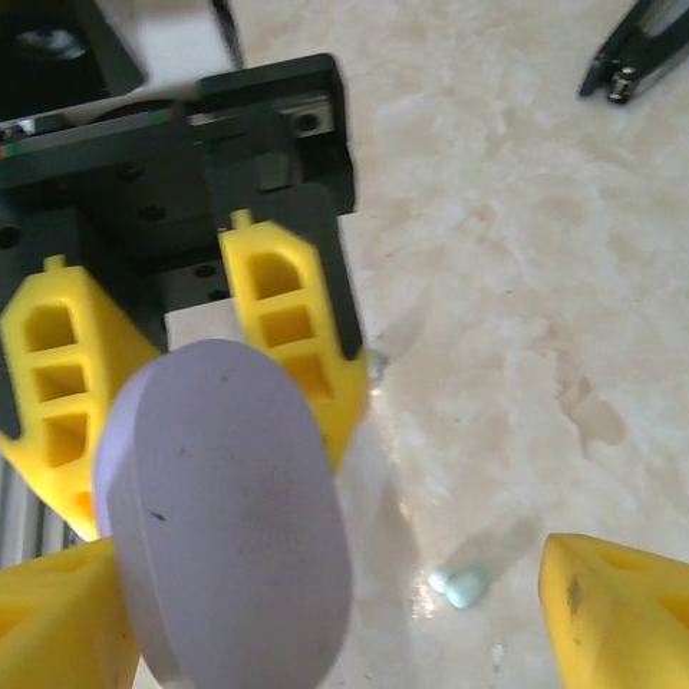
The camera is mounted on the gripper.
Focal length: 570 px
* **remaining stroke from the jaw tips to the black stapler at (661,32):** 377 mm.
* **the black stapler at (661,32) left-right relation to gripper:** Right.
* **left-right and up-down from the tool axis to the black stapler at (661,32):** 222 mm to the right, 103 mm up.
